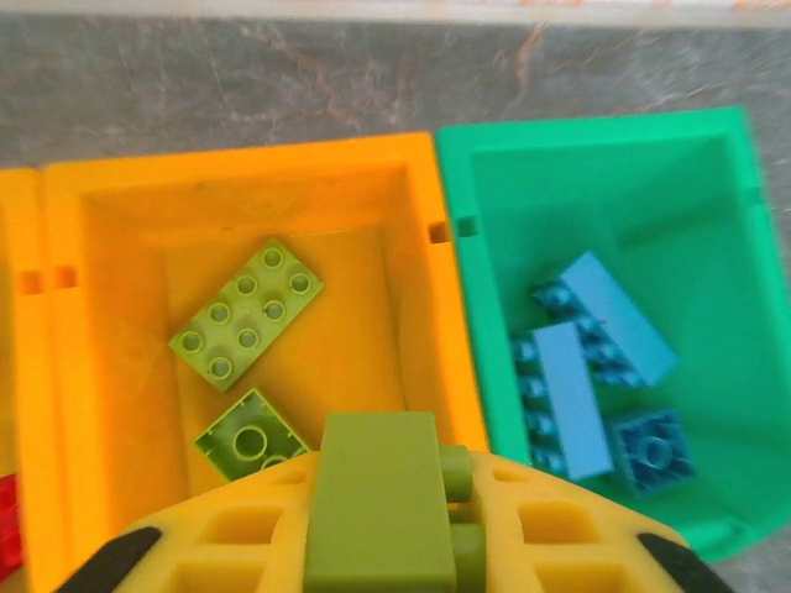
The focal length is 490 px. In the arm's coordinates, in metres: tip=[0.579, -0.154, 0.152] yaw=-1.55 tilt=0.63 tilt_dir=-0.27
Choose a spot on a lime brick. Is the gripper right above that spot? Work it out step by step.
Lime brick: pixel (373, 505)
Spot straight below the gripper: (395, 477)
Offset right in the image ≈ -0.008 m
Offset up in the image ≈ 0.002 m
Image right, in the arm's axes = (cos(yaw), sin(yaw)) = (cos(-1.55), sin(-1.55)) = (0.021, -1.000)
Image up, in the arm's axes = (-sin(yaw), cos(yaw)) = (1.000, 0.021)
Move = offset right · image right + offset up · image up = -0.008 · (0.021, -1.000) + 0.002 · (1.000, 0.021) = (0.002, 0.008) m
Goal = tip + move = (0.579, -0.154) + (0.002, 0.008) = (0.581, -0.146) m
Distance to move = √(0.002² + 0.008²) = 0.008 m
Lined up (within 0.02 m)? 0.008 < 0.02, so yes
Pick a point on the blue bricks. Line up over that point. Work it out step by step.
Blue bricks: pixel (607, 321)
Spot straight below the gripper: (395, 477)
Offset right in the image ≈ 0.112 m
Offset up in the image ≈ 0.041 m
Image right, in the arm's axes = (cos(yaw), sin(yaw)) = (cos(-1.55), sin(-1.55)) = (0.021, -1.000)
Image up, in the arm's axes = (-sin(yaw), cos(yaw)) = (1.000, 0.021)
Move = offset right · image right + offset up · image up = 0.112 · (0.021, -1.000) + 0.041 · (1.000, 0.021) = (0.043, -0.111) m
Goal = tip + move = (0.579, -0.154) + (0.043, -0.111) = (0.622, -0.265) m
Distance to move = √(0.043² + (-0.111)²) = 0.119 m
Lined up to begin with (within 0.02 m)? 0.119 ≥ 0.02, so no
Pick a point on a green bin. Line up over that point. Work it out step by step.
Green bin: pixel (595, 129)
Spot straight below the gripper: (395, 477)
Offset right in the image ≈ 0.083 m
Offset up in the image ≈ 0.104 m
Image right, in the arm's axes = (cos(yaw), sin(yaw)) = (cos(-1.55), sin(-1.55)) = (0.021, -1.000)
Image up, in the arm's axes = (-sin(yaw), cos(yaw)) = (1.000, 0.021)
Move = offset right · image right + offset up · image up = 0.083 · (0.021, -1.000) + 0.104 · (1.000, 0.021) = (0.106, -0.081) m
Goal = tip + move = (0.579, -0.154) + (0.106, -0.081) = (0.685, -0.235) m
Distance to move = √(0.106² + (-0.081)²) = 0.133 m
Lined up to begin with (within 0.02 m)? 0.133 ≥ 0.02, so no
